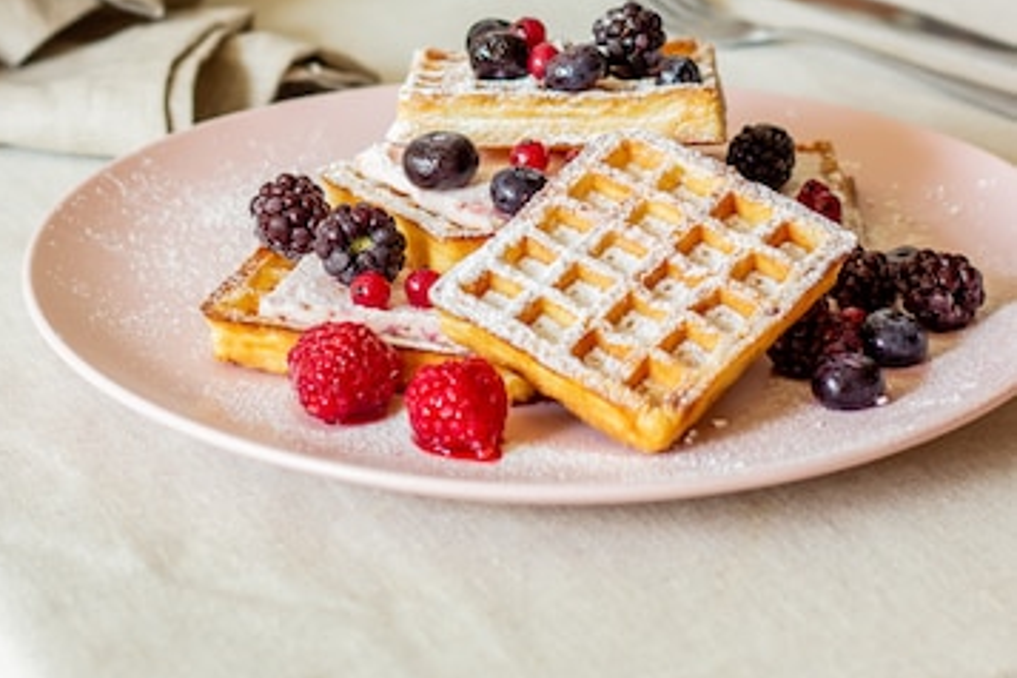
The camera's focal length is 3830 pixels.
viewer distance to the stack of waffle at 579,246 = 34.0 inches
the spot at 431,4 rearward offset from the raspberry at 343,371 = 11.7 inches
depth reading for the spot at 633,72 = 36.4 inches
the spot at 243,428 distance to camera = 32.9 inches
